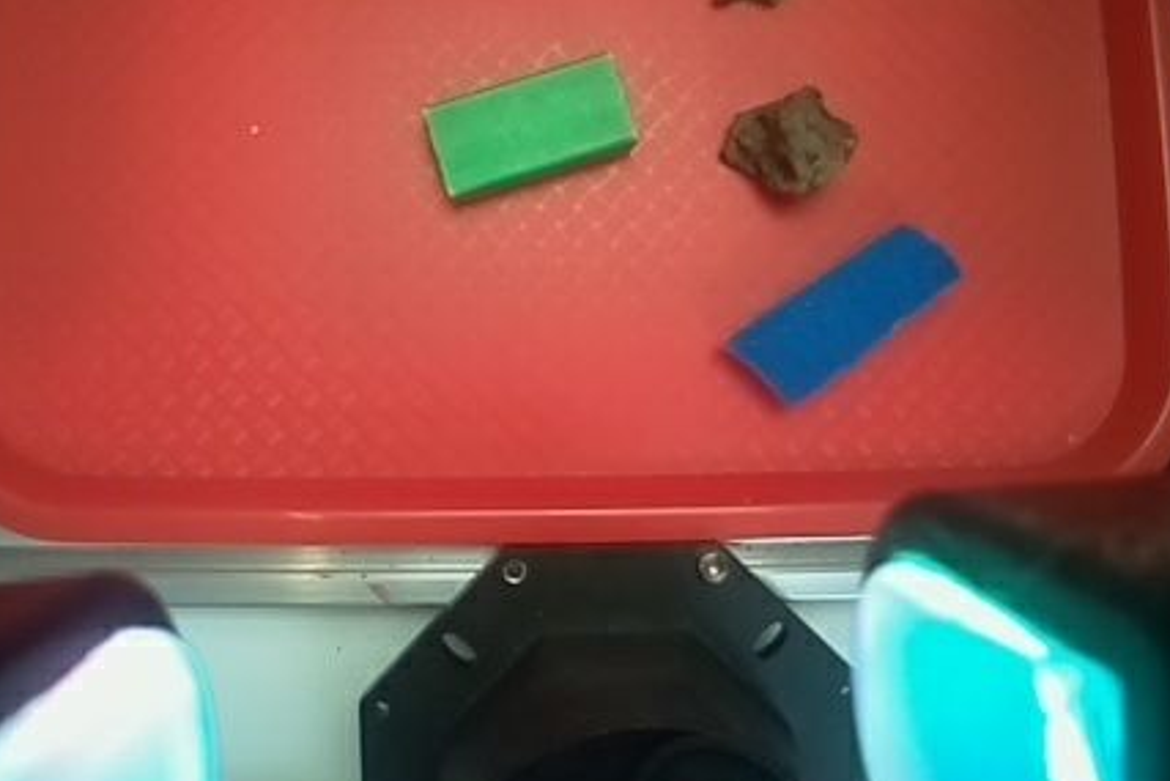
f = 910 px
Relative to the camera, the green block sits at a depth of 291 millimetres.
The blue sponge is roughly 29 millimetres across.
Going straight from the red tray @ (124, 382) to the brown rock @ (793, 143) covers 226 millimetres.
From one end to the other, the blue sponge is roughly 77 millimetres.
